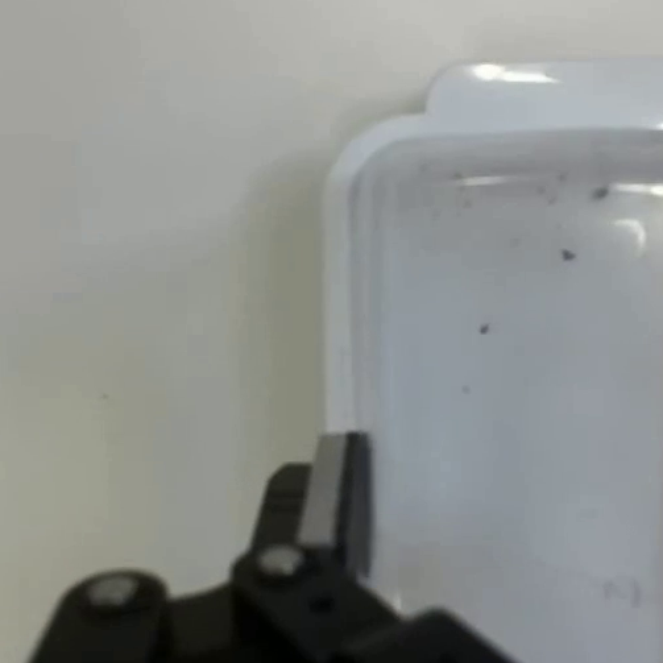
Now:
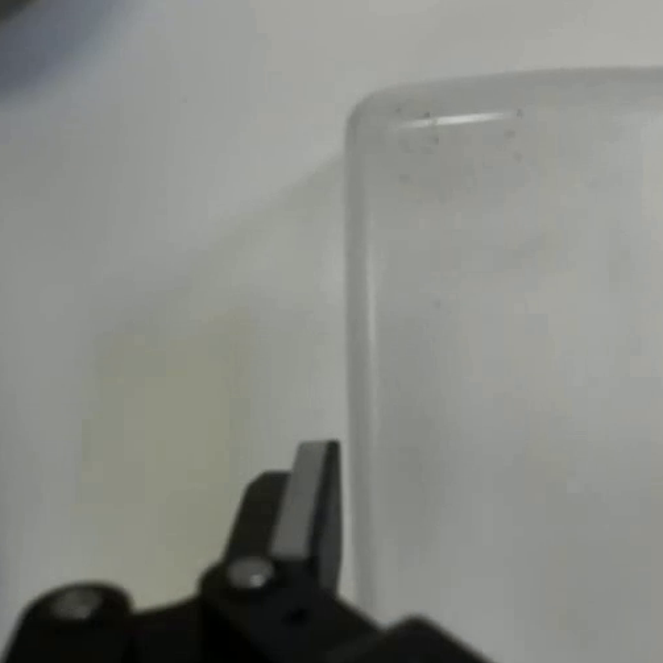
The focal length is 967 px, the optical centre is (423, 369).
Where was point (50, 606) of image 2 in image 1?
on the gripper
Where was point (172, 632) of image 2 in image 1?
on the gripper
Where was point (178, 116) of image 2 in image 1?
out of view
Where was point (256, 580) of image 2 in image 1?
on the gripper
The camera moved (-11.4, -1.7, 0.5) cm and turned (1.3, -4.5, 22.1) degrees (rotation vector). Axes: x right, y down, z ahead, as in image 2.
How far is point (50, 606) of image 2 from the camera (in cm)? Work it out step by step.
In image 1: it moves with the camera, so can't triangulate
Estimated depth ≈ 10.6 cm
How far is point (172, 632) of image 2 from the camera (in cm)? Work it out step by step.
In image 1: it moves with the camera, so can't triangulate
Estimated depth ≈ 11.2 cm
